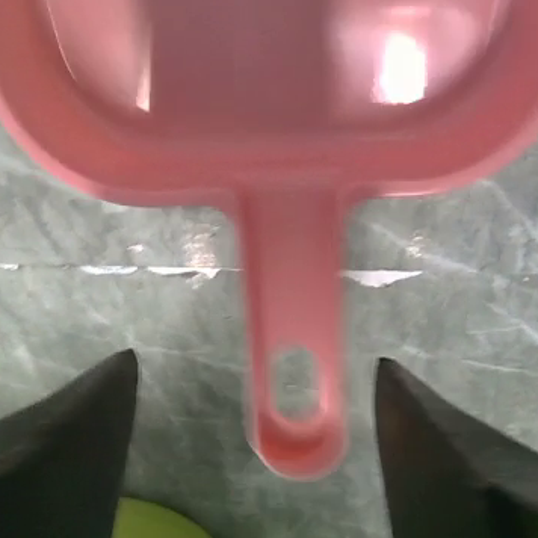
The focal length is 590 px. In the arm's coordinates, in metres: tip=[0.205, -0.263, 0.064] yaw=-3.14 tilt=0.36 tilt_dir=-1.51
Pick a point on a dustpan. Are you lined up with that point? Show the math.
Dustpan: at (277, 80)
Spot straight below the gripper: (268, 271)
Offset right in the image ~ 0.002 m
Offset up in the image ~ 0.061 m
Image right, in the arm's axes = (cos(yaw), sin(yaw)) = (cos(-3.14), sin(-3.14)) = (-1.000, -0.002)
Image up, in the arm's axes = (-sin(yaw), cos(yaw)) = (0.002, -1.000)
Move = offset right * image right + offset up * image up = 0.002 * (-1.000, -0.002) + 0.061 * (0.002, -1.000) = (-0.002, -0.061) m
New position = tip + move = (0.205, -0.263) + (-0.002, -0.061) = (0.203, -0.324) m
Distance to move = sqrt((-0.002)**2 + (-0.061)**2) = 0.061 m
Lined up (within 0.02 m)? 0.061 >= 0.02, so no
